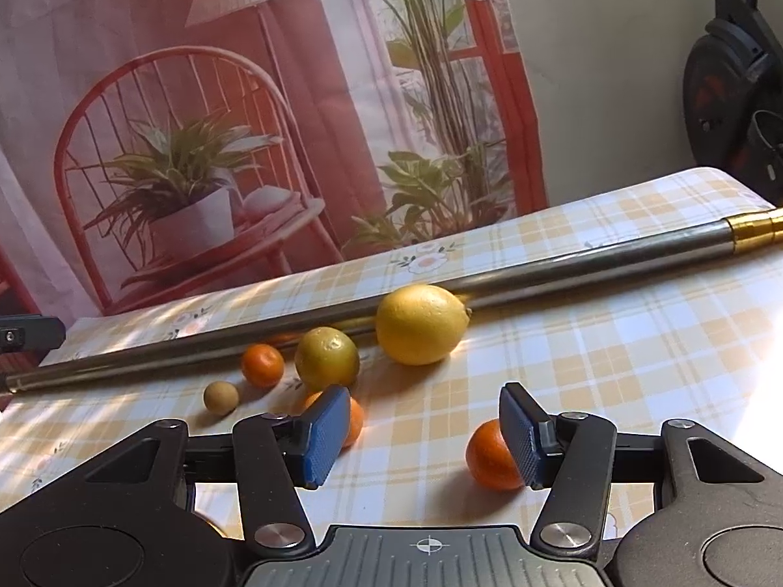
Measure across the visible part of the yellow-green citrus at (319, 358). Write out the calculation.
Actual span ≈ 4.7 cm
Edges: (294, 363), (359, 352)
Span in the image = √((359 - 294)² + (363 - 352)²) = 66 px
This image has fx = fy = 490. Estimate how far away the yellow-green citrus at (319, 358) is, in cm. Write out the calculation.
Depth = focal length × actual span / span in the image = 490 × 4.7 / 66 = 34.9 cm
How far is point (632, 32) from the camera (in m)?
1.17
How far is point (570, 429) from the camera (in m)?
0.10
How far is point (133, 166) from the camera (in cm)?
64.1
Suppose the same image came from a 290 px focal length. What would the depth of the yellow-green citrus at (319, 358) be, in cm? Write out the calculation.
Depth = focal length × actual span / span in the image = 290 × 4.7 / 66 = 20.7 cm
